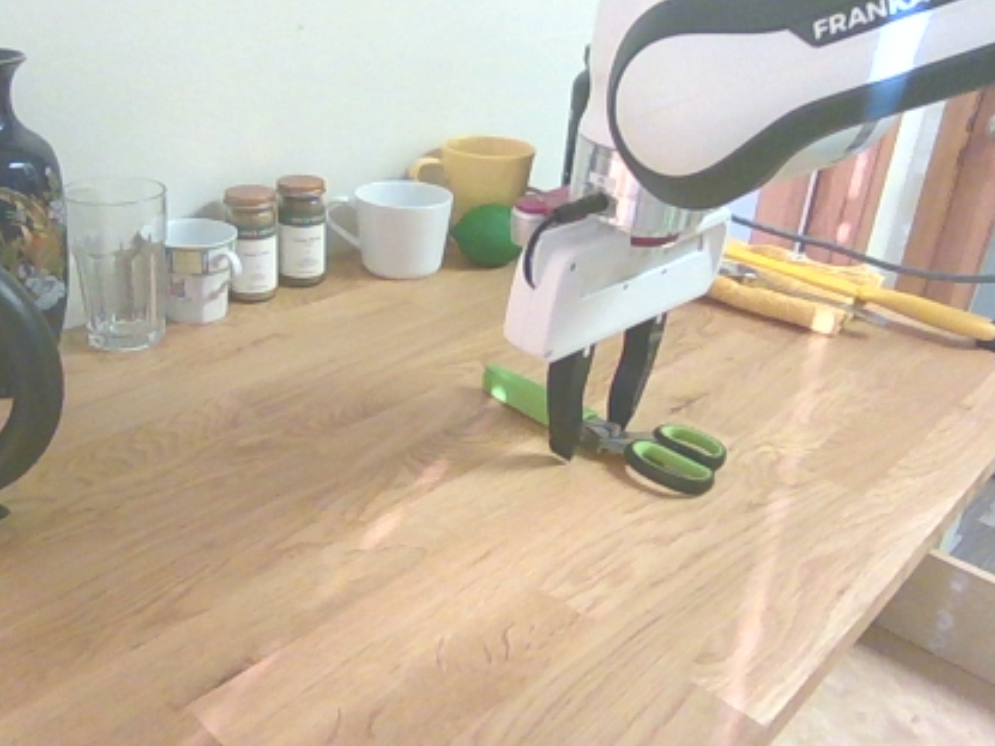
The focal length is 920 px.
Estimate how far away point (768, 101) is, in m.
0.399
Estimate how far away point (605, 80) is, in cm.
54.7
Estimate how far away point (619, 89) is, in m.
0.443
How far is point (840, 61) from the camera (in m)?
0.378
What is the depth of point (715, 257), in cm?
66.8
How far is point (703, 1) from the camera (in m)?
0.416
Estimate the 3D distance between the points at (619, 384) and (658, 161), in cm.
28.8
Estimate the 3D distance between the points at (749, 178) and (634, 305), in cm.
20.1
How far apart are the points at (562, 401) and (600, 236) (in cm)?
12.8
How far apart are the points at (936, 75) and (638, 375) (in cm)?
34.8
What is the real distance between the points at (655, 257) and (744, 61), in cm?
22.8
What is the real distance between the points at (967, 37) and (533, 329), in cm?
27.4
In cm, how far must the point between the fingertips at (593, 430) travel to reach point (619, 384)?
4.2
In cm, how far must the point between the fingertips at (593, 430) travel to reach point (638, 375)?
5.3
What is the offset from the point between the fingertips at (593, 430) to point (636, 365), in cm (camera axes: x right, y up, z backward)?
3.1, 4.8, 0.4
